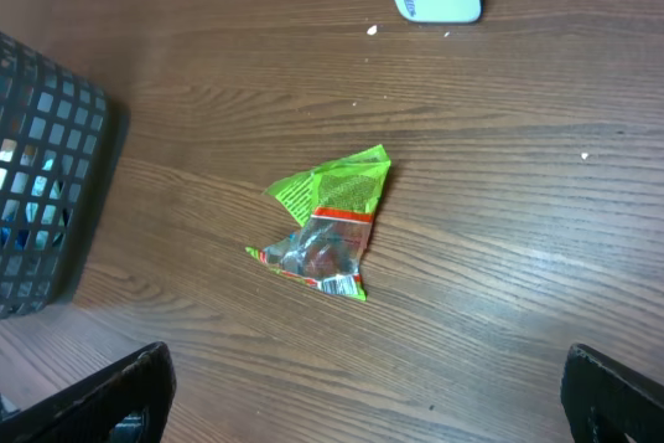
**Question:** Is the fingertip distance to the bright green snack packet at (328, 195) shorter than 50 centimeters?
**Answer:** Yes

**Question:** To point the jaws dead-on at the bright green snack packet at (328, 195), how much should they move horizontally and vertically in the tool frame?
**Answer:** Left: 3.8 centimeters, down: 7.2 centimeters

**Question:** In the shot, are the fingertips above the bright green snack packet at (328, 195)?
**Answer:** No

